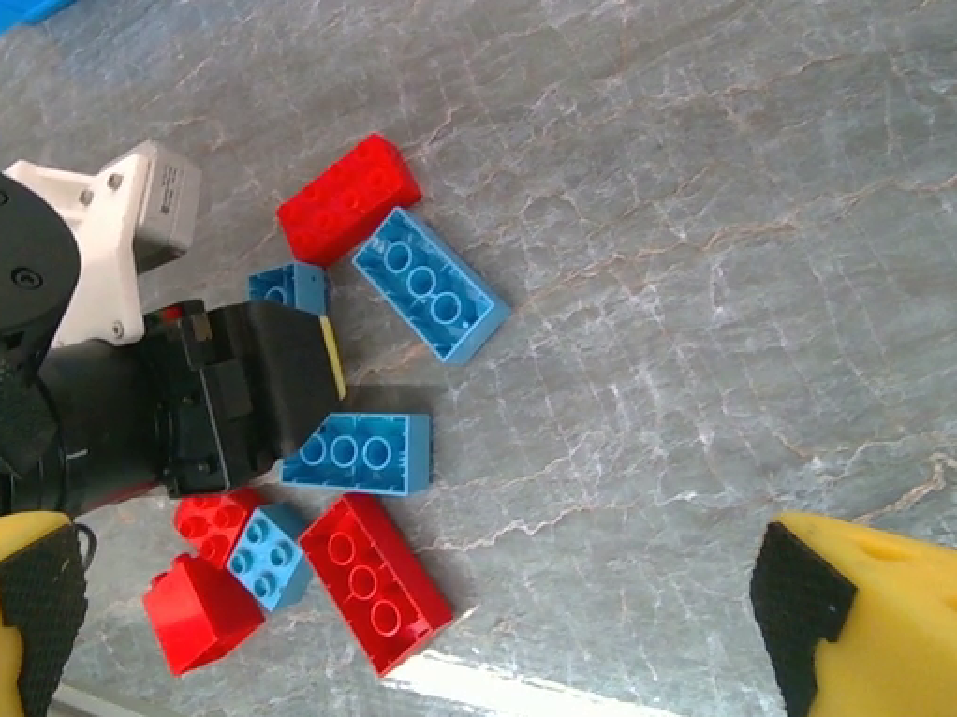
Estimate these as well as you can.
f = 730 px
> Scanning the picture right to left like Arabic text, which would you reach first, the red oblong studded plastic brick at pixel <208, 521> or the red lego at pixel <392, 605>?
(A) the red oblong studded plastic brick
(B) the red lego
(B) the red lego
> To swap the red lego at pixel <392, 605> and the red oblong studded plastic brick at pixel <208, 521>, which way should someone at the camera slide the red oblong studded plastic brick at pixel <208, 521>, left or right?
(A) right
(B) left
(A) right
